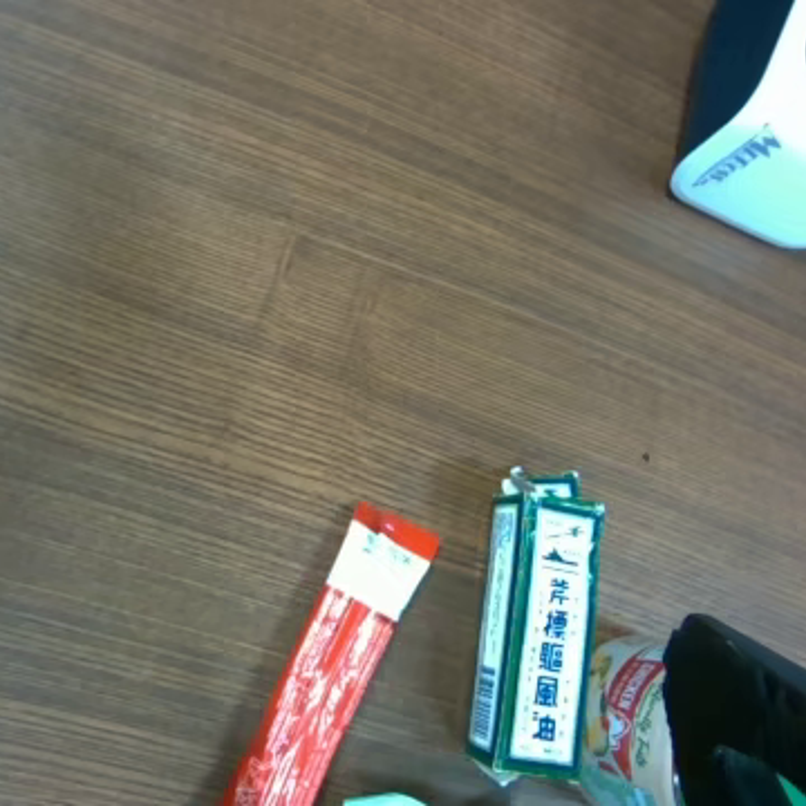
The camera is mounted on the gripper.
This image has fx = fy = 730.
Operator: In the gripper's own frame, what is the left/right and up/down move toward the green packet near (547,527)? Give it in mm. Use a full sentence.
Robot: The in-plane displacement from the gripper axis to the green packet near (547,527) amounts to 87 mm to the right and 77 mm down.
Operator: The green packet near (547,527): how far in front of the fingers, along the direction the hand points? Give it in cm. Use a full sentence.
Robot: The approach depth from the fingertips to the green packet near (547,527) is about 13.7 cm.
